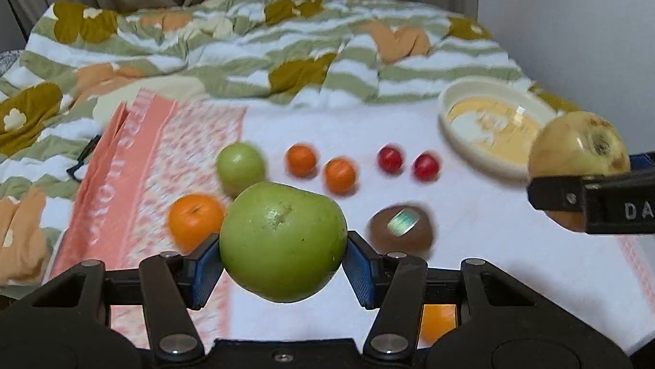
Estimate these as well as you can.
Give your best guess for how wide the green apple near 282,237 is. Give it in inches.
Roughly 1.8 in

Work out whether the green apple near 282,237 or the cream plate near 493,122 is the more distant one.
The cream plate

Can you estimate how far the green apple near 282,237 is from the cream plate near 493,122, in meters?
Roughly 0.446 m

